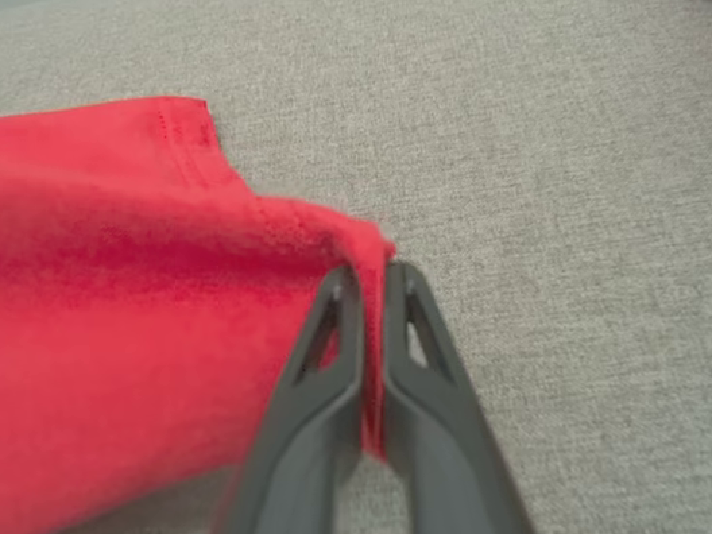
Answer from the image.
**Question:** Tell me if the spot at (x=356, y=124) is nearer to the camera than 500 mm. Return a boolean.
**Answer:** True

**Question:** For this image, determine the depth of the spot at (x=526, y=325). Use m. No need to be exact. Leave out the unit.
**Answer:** 0.16

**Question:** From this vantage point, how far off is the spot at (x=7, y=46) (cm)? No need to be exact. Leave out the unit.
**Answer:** 32

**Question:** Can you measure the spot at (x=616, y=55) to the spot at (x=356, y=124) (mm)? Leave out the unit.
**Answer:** 90

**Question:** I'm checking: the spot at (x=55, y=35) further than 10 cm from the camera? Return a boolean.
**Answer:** True

